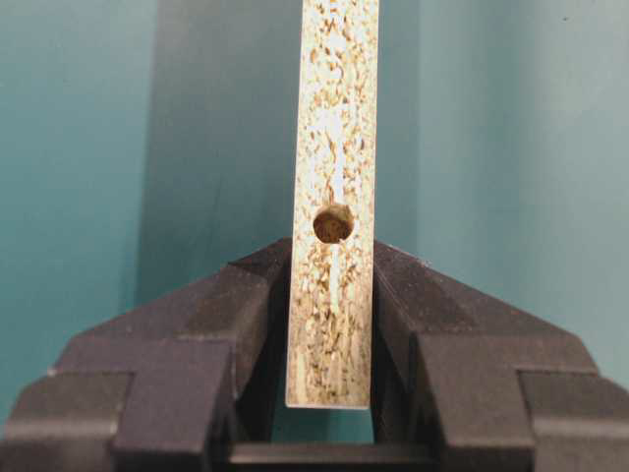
- depth of the board at (336, 119) (cm): 11.9
- less depth (pixel (497, 455) vs pixel (181, 135)): pixel (497, 455)
- pixel (202, 95) camera depth (cm): 17.3
- pixel (479, 432) depth (from camera) (cm): 7.0
- pixel (297, 35) distance from viewpoint (cm): 17.7
